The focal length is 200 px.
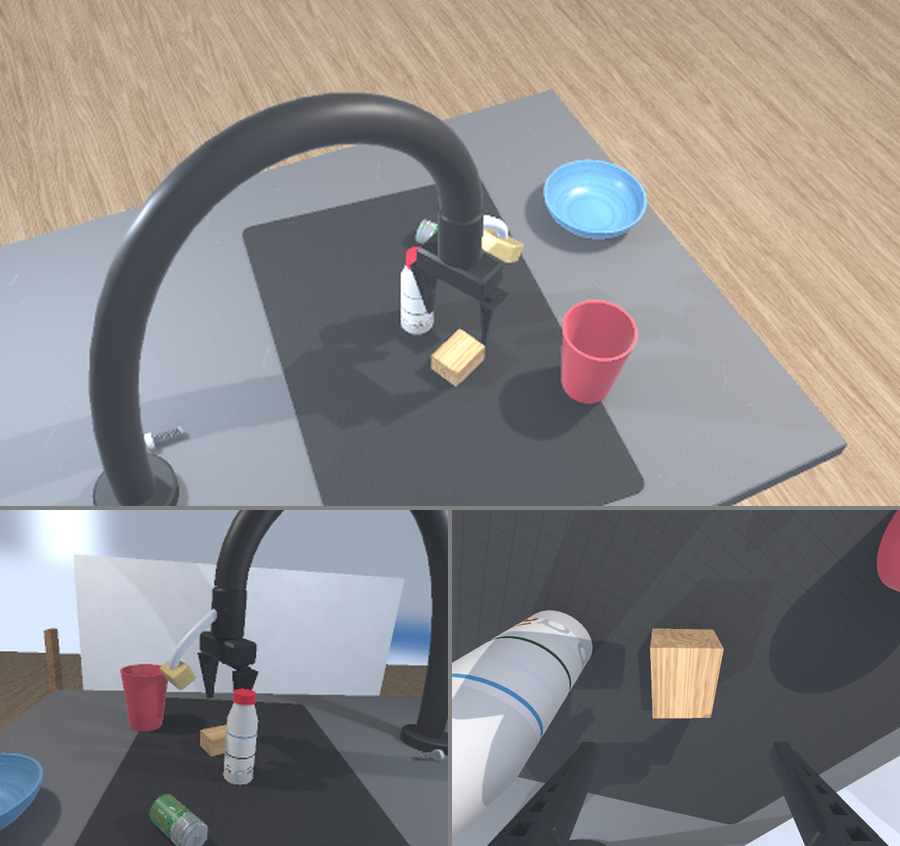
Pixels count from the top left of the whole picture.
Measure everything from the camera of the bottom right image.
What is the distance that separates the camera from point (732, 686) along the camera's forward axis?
0.168 metres

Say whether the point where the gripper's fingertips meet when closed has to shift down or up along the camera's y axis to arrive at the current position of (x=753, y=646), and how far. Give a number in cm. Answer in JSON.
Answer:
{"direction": "up", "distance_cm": 5.4}

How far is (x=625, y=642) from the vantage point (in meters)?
0.141

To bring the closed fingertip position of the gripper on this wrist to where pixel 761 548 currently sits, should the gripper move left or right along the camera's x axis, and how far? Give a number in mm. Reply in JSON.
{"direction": "right", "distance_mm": 44}

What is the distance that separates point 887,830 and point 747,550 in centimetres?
56.3

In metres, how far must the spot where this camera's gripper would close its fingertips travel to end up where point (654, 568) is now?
0.099

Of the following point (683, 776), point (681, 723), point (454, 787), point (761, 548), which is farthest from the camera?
point (683, 776)

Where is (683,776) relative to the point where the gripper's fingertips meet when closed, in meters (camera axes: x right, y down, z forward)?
(0.005, 0.083, 0.149)

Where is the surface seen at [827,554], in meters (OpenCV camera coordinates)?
(0.086, -0.070, 0.117)

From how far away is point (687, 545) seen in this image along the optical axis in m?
0.111

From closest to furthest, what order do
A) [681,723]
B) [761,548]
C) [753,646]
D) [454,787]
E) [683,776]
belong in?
[454,787]
[761,548]
[753,646]
[681,723]
[683,776]

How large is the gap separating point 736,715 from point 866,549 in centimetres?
13.8

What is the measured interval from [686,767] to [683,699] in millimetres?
129

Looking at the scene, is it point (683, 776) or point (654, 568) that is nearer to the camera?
point (654, 568)

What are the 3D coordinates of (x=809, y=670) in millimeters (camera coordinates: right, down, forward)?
(106, -5, 163)

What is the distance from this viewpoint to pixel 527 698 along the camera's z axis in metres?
0.076

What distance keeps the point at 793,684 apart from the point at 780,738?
70 mm

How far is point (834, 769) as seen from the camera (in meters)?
0.252

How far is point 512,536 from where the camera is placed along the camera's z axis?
10.5cm

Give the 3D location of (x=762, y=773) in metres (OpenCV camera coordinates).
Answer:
(0.103, 0.114, 0.244)

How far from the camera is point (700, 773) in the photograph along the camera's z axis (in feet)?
0.779

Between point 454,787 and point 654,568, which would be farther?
point 654,568

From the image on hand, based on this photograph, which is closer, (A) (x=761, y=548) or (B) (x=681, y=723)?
(A) (x=761, y=548)

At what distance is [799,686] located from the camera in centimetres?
17.1

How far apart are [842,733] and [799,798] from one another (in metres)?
0.194

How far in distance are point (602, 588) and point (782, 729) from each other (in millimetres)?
197

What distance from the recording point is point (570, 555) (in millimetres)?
111
